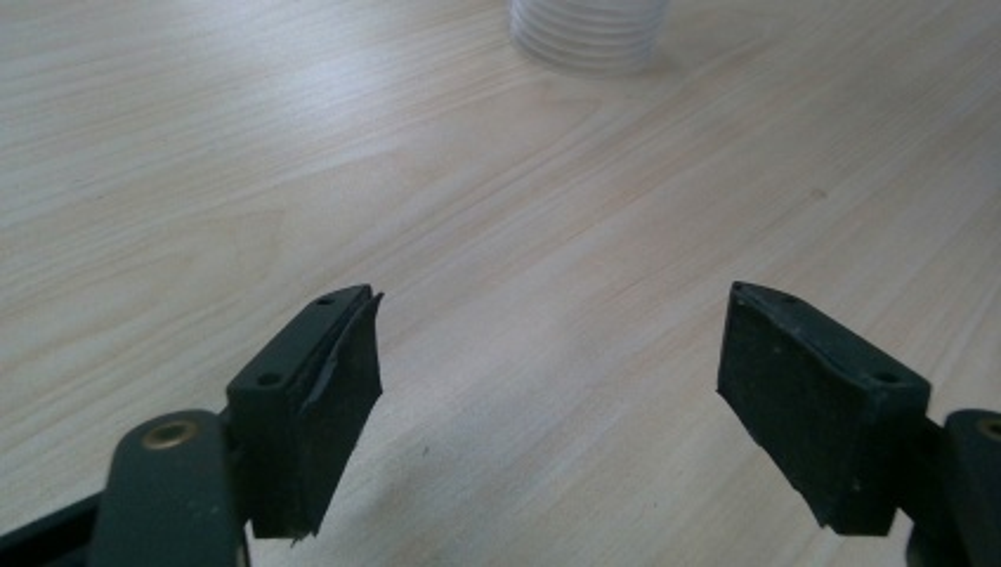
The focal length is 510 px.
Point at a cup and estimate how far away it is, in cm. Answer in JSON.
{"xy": [593, 36], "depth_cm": 21.0}
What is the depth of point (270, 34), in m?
0.222
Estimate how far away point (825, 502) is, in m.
0.074
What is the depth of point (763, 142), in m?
0.211
